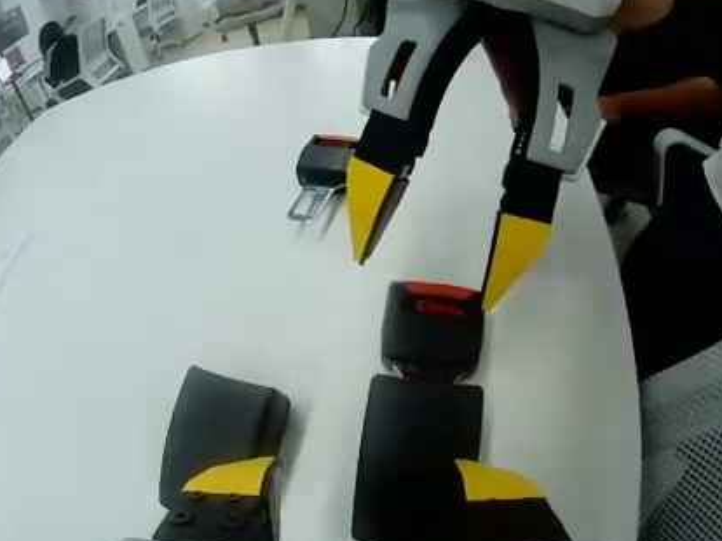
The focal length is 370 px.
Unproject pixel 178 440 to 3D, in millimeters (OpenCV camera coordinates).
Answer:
(-80, 74, 136)

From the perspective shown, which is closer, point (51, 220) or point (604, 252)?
point (604, 252)

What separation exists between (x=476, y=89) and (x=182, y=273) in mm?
340

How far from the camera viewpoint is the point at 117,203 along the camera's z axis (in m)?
0.28

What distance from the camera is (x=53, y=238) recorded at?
0.27 meters

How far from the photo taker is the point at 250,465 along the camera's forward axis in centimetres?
9.5

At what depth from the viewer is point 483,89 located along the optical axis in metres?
0.35

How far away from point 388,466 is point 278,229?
16.8cm

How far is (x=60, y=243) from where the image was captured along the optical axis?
0.849 ft

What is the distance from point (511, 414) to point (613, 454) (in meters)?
0.06

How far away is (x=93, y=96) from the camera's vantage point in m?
0.51

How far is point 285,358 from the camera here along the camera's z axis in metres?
0.19

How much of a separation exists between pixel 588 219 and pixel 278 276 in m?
0.22

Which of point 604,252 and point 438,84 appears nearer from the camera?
point 438,84

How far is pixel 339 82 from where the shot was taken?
37.7cm

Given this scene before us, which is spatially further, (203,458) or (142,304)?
(142,304)

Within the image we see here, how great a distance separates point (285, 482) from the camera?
0.485 ft

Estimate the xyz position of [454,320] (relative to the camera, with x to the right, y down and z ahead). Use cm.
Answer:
(4.2, 2.2, 16.3)

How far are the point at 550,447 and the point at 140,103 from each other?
593 mm

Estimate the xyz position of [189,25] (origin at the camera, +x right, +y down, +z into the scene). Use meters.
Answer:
(-1.523, -2.226, 2.534)

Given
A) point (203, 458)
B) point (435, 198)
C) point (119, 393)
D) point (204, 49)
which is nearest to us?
point (203, 458)

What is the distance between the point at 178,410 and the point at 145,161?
28.1cm

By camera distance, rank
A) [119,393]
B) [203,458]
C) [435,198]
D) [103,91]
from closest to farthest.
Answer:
1. [203,458]
2. [119,393]
3. [435,198]
4. [103,91]
